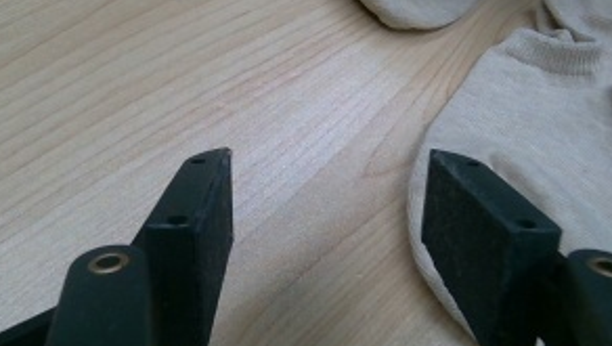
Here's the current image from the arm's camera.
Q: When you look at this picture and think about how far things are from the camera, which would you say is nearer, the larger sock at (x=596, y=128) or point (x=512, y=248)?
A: point (x=512, y=248)
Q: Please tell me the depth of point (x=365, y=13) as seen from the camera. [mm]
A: ~193 mm
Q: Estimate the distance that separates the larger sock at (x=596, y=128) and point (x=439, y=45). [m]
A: ~0.065 m
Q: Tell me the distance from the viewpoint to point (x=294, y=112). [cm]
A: ~16.3 cm
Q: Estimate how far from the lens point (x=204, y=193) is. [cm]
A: ~8.0 cm
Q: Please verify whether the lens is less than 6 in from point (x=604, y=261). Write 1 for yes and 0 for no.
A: 1
